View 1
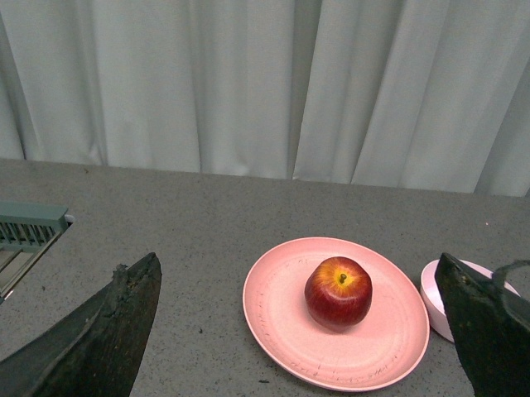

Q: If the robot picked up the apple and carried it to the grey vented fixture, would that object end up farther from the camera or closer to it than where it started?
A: farther
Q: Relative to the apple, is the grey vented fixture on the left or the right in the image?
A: left
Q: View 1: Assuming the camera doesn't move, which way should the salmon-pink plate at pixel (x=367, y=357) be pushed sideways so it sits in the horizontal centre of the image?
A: left
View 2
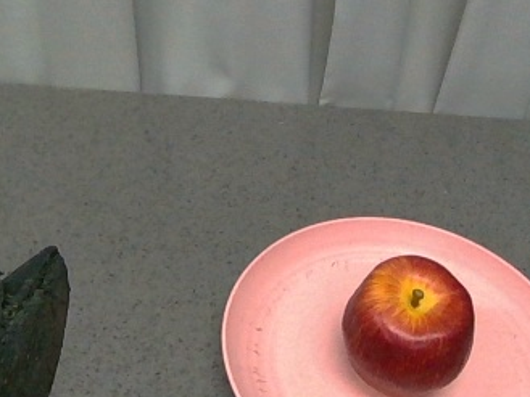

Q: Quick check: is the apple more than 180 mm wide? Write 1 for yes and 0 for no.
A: 0
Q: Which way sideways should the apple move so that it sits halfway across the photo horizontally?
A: left
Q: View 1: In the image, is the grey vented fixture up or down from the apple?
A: up
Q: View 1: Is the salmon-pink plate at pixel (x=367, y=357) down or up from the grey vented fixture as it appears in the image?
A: down
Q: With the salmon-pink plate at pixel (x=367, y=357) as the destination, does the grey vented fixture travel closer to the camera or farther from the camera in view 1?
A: closer
